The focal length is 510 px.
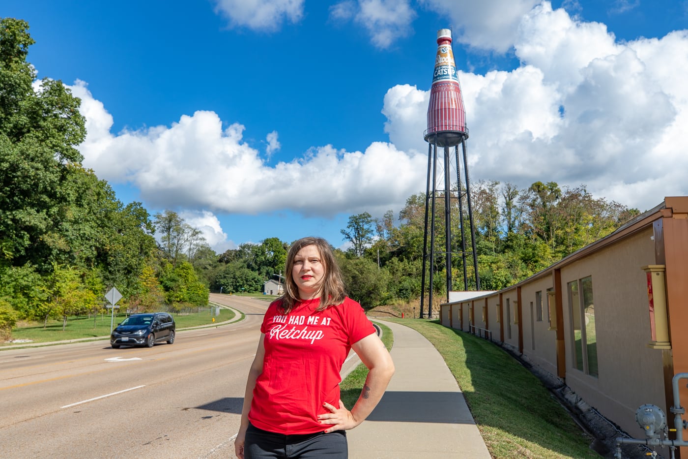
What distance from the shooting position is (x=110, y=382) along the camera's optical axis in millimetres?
11422

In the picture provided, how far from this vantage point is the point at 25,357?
56.1 feet

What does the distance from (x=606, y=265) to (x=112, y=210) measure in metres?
51.9

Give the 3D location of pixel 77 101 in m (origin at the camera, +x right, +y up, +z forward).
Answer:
(-14.78, 7.08, 28.36)

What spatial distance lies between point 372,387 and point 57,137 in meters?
29.1

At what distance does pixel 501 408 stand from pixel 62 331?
2698 centimetres

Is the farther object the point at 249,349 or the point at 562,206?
the point at 562,206

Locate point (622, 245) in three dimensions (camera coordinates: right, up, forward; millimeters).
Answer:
(4124, -240, 7566)

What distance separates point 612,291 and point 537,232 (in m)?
49.2

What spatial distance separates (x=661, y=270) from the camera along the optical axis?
19.2ft

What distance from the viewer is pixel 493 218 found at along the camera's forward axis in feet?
209

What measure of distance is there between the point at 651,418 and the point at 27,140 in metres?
28.0

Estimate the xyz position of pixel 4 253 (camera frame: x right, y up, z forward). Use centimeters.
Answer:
(-1842, -131, 2777)

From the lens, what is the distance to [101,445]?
6344 mm

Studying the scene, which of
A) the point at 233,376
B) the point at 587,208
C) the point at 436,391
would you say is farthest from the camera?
the point at 587,208

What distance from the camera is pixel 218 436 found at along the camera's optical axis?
686 cm

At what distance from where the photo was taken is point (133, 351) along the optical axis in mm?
19438

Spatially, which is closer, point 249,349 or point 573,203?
point 249,349

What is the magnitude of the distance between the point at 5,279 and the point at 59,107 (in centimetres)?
973

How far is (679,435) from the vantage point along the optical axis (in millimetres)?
5141

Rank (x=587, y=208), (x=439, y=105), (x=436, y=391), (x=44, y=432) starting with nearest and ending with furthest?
1. (x=44, y=432)
2. (x=436, y=391)
3. (x=439, y=105)
4. (x=587, y=208)

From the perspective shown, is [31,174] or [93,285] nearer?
[31,174]

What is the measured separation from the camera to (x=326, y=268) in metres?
2.84
